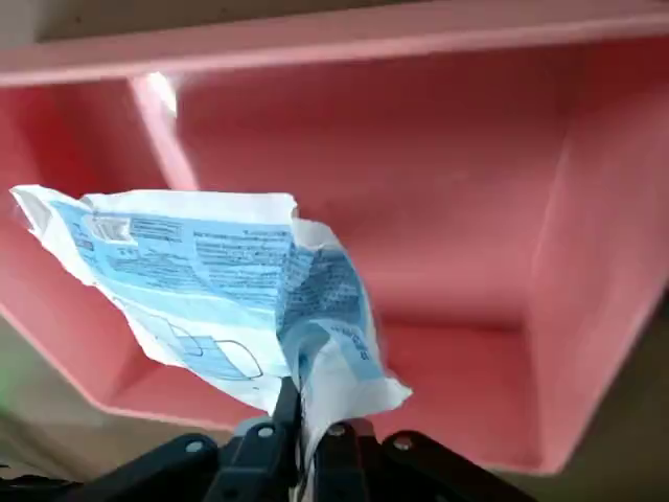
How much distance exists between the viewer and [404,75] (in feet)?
0.663

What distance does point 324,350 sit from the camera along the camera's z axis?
0.127m

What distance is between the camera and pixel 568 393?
0.206 m

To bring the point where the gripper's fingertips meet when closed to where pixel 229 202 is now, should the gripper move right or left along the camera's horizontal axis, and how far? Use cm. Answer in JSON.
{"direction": "left", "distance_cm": 2.5}

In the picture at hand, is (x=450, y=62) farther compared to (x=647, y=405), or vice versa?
(x=647, y=405)

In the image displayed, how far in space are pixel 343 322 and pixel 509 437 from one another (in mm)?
184

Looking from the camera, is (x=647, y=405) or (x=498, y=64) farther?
(x=647, y=405)

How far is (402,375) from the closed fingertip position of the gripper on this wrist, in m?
0.149

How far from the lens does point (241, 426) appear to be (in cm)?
11.5

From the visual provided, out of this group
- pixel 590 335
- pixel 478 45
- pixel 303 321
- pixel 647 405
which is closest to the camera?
pixel 478 45

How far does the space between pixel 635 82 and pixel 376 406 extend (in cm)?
14.8

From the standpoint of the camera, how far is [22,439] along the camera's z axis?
769mm

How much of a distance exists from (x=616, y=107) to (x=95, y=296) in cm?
32.5

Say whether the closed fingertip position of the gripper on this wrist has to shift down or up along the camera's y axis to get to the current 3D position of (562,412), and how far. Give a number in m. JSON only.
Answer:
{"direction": "down", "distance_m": 0.030}

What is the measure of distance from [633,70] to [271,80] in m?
0.162

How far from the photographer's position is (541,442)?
9.30 inches

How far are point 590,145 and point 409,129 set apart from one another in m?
0.086

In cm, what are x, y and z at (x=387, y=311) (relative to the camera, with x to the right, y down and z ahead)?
(4.0, 4.6, 31.9)

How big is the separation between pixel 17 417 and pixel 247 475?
32.93 inches

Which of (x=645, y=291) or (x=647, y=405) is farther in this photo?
(x=647, y=405)

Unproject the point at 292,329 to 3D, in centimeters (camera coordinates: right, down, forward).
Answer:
(-1.4, 2.5, 13.4)

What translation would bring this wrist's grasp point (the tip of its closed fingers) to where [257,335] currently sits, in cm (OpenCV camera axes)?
(-2.0, -2.4, -0.6)

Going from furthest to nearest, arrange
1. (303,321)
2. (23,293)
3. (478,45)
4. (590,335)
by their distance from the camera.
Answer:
(23,293) → (590,335) → (303,321) → (478,45)

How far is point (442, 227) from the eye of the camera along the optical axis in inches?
10.13

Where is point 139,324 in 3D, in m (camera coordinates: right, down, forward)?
(-0.092, 0.034, 0.189)

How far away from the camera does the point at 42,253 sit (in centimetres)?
24.9

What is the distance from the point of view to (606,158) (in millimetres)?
168
